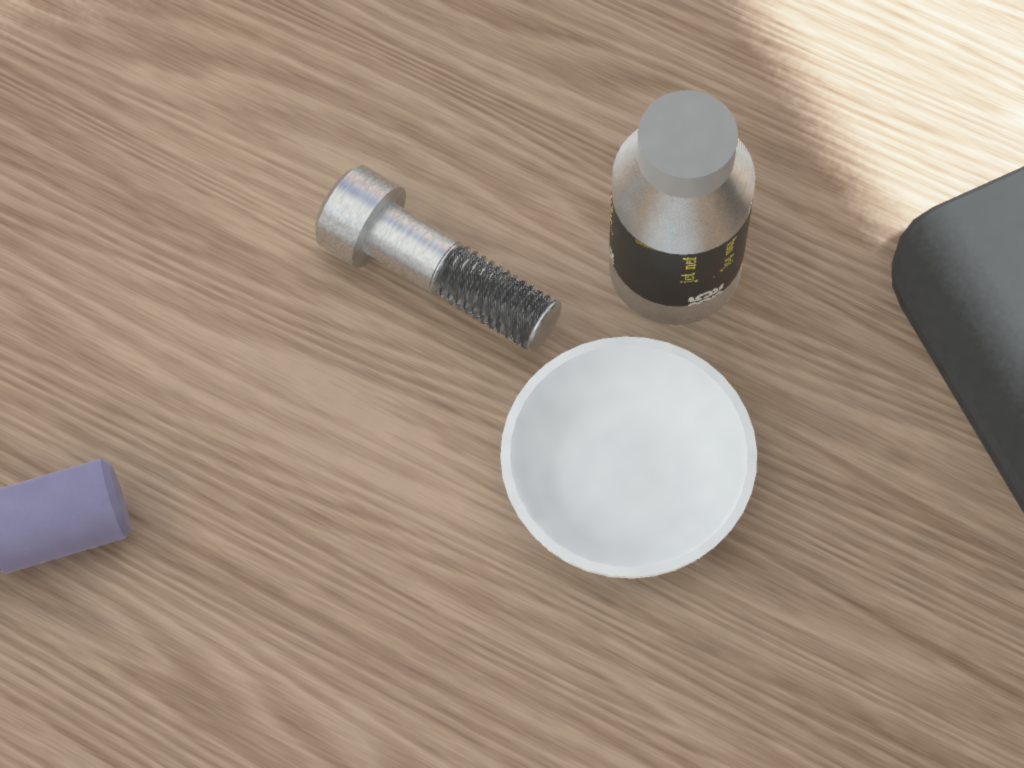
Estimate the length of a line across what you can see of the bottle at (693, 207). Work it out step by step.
True span ≈ 4.3 cm
Opposite edges: (611, 202), (750, 212)
Span in pixels = √((750 − 611)² + (212 − 202)²) = 139 px
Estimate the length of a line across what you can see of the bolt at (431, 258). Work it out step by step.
True span ≈ 8.6 cm
Opposite edges: (327, 196), (551, 330)
Span in pixels = √((551 − 327)² + (330 − 196)²) = 261 px
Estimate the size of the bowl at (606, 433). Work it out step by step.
True span ≈ 8.0 cm
Opposite edges: (541, 368), (716, 544)
Span in pixels = √((716 − 541)² + (544 − 368)²) = 248 px
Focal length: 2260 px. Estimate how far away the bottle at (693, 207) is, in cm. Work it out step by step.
Depth = focal length × true span / span in pixels = 2260 × 4.3 / 139 = 69.9 cm
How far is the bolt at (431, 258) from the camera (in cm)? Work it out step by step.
Depth = focal length × true span / span in pixels = 2260 × 8.6 / 261 = 74.5 cm
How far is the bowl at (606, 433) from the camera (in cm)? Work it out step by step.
Depth = focal length × true span / span in pixels = 2260 × 8.0 / 248 = 72.9 cm
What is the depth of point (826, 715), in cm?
70.3
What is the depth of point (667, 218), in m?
0.692
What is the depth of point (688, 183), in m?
0.677
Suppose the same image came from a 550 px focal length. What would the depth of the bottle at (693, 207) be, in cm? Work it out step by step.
Depth = focal length × true span / span in pixels = 550 × 4.3 / 139 = 17.0 cm
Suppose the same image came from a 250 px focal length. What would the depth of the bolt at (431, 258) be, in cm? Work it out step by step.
Depth = focal length × true span / span in pixels = 250 × 8.6 / 261 = 8.2 cm
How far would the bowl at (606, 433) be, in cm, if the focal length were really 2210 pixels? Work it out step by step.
Depth = focal length × true span / span in pixels = 2210 × 8.0 / 248 = 71.3 cm
